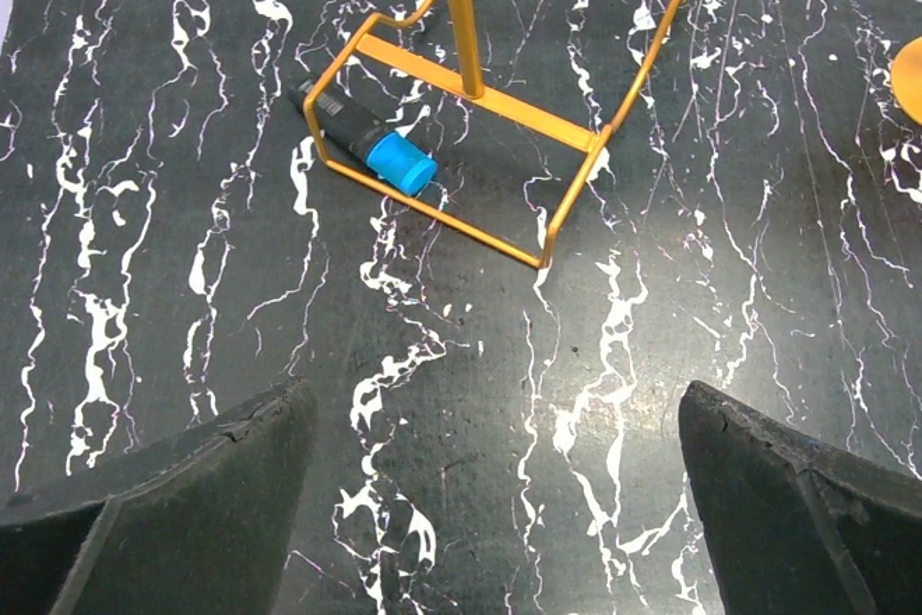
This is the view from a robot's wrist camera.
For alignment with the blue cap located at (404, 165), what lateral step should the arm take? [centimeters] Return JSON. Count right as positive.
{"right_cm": -5.6}
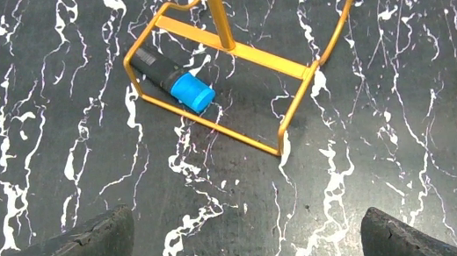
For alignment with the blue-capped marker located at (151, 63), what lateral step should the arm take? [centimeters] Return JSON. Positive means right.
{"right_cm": -9.3}
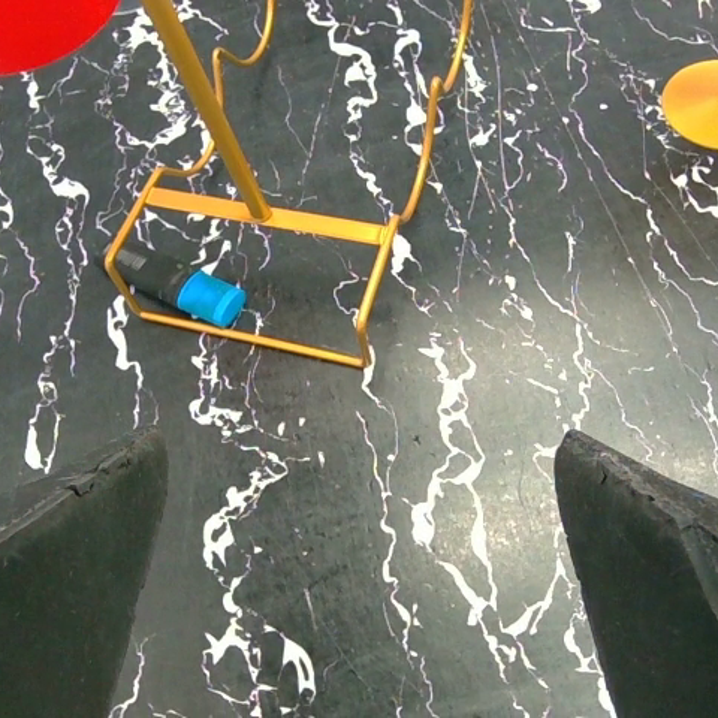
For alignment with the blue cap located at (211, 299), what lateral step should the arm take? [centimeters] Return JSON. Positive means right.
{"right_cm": -8.9}
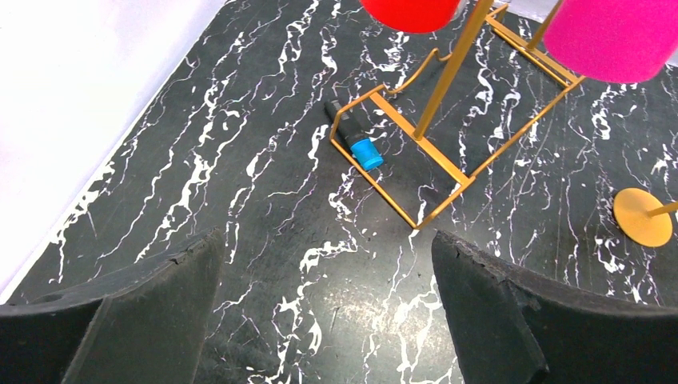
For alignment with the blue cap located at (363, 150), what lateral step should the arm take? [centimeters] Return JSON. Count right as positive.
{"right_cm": 3.8}
